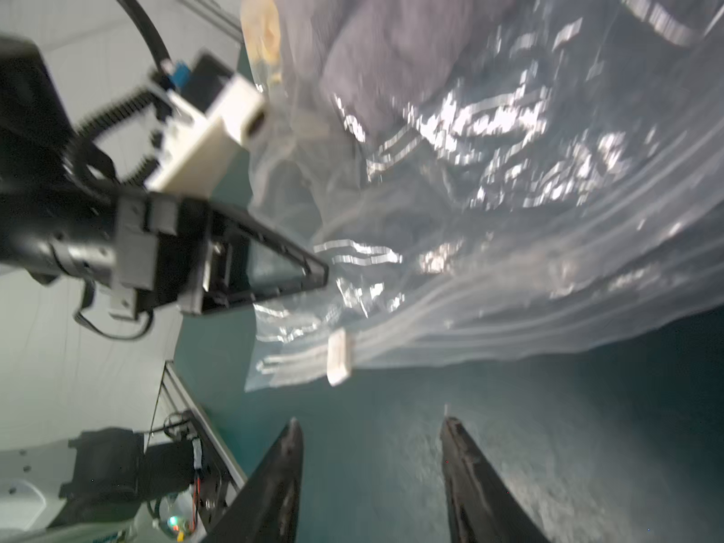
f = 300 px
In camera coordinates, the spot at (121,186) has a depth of 16.3cm.
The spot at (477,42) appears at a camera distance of 18.1cm.
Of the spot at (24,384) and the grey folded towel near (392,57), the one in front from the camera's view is the grey folded towel near (392,57).
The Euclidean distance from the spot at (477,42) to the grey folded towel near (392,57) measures 6.0cm.
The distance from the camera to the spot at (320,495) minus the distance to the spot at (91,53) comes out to -29.8cm.
